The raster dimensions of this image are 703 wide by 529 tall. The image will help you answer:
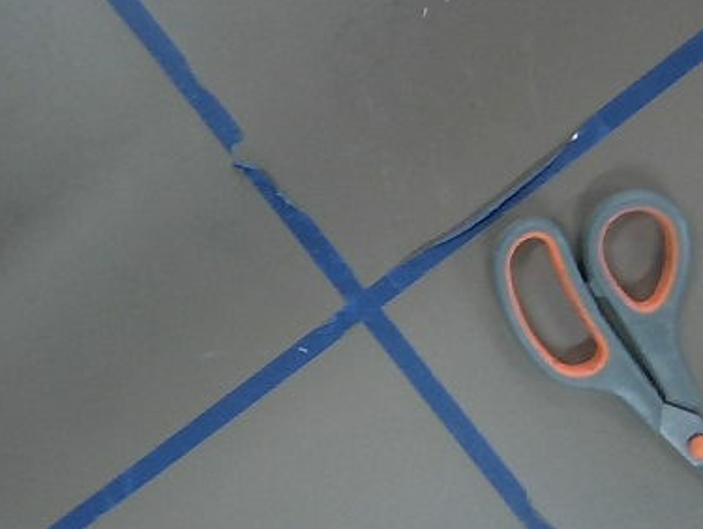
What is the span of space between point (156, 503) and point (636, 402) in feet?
0.681

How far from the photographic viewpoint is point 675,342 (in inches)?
14.02

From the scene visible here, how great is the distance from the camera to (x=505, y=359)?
1.194 feet

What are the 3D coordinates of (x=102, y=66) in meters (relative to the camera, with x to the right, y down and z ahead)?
(-0.100, -0.079, 0.344)

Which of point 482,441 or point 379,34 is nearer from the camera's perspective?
point 379,34

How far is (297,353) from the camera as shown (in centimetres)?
36.4

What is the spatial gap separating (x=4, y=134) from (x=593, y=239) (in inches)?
9.44

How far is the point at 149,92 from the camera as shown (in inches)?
13.62

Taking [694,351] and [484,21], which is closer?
[484,21]

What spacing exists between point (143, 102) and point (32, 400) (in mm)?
136

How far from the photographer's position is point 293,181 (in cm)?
35.2

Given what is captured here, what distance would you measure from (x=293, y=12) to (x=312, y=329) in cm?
12.8

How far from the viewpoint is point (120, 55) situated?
13.53 inches

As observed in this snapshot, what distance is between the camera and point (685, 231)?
0.347 meters

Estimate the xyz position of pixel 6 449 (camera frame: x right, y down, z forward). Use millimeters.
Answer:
(-150, 80, 372)

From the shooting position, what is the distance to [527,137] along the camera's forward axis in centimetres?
34.8

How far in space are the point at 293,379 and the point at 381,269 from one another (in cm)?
6.0

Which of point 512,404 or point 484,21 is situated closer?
point 484,21

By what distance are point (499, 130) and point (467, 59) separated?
3.1 centimetres

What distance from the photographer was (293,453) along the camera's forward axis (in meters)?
0.371

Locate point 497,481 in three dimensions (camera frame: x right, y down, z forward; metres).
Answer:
(0.062, 0.092, 0.373)
